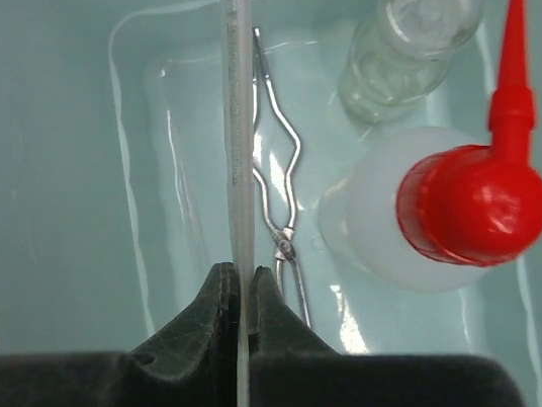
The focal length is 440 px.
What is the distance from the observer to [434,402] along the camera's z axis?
0.03m

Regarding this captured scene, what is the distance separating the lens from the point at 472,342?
0.24 metres

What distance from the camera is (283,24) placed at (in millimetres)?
242

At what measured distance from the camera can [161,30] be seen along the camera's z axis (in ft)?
0.74

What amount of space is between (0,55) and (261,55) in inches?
5.71

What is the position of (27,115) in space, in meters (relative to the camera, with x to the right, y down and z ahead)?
(-0.079, -0.028, 0.141)

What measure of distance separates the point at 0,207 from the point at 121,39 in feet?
0.42

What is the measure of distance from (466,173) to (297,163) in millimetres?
147

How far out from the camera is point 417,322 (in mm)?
244

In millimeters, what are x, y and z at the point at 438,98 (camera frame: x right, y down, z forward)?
(92, -57, 244)

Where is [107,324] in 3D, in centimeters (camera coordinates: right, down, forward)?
(-6.8, 5.0, 17.9)

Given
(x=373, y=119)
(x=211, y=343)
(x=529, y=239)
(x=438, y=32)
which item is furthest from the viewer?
(x=373, y=119)

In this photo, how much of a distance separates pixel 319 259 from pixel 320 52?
117 millimetres

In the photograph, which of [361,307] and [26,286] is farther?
[361,307]

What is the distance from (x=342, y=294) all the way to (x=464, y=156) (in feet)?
0.49

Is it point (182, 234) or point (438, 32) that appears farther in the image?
point (182, 234)

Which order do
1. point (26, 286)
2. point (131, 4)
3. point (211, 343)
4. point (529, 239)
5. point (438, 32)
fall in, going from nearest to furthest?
point (211, 343) → point (529, 239) → point (26, 286) → point (438, 32) → point (131, 4)

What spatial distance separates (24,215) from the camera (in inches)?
5.19

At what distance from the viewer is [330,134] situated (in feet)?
0.82

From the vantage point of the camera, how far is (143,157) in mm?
247

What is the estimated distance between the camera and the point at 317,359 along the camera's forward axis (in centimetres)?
3.3

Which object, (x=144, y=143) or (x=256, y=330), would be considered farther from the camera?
(x=144, y=143)

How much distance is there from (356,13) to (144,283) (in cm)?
18.8
